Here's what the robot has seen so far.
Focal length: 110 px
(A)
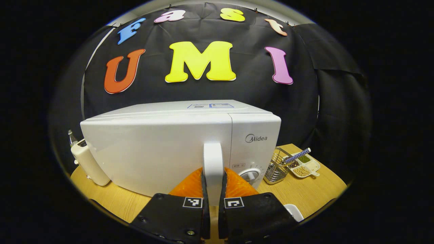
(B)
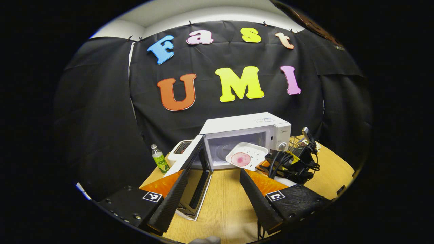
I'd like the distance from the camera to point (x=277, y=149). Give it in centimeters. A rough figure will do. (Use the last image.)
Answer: 41
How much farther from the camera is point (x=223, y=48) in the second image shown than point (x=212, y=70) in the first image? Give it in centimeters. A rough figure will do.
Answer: 20
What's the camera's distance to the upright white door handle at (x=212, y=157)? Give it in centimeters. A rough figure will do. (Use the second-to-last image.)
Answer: 10
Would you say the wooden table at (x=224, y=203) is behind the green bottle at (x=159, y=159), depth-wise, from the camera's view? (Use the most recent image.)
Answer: Nope.
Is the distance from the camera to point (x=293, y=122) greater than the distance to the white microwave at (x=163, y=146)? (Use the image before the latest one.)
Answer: Yep.
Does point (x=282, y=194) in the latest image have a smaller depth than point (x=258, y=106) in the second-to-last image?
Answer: Yep.
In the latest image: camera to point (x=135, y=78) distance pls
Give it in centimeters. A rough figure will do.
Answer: 63
